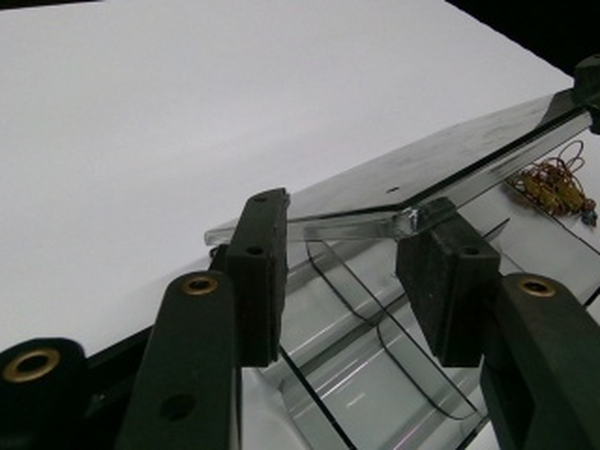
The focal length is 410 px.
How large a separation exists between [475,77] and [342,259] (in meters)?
0.306

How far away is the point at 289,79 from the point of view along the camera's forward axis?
0.365 metres

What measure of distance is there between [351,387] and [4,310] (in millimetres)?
169

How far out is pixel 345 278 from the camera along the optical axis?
235 millimetres

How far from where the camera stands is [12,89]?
296mm

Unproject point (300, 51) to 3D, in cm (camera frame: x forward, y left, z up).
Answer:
(40.2, -0.1, 17.2)

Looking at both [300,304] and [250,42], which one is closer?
[300,304]

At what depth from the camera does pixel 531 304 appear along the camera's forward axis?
58 millimetres

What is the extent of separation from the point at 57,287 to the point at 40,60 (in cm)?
21.3

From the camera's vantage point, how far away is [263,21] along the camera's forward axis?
1.410 feet

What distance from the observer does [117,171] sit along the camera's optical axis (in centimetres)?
26.2

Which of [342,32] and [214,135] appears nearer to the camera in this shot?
[214,135]

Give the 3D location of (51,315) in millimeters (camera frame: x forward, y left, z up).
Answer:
(198, 118, -43)

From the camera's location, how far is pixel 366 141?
0.325 meters

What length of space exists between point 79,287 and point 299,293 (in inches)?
4.41

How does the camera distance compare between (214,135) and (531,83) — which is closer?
(214,135)

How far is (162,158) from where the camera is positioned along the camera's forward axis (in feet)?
0.909

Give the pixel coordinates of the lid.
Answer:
(426, 173)
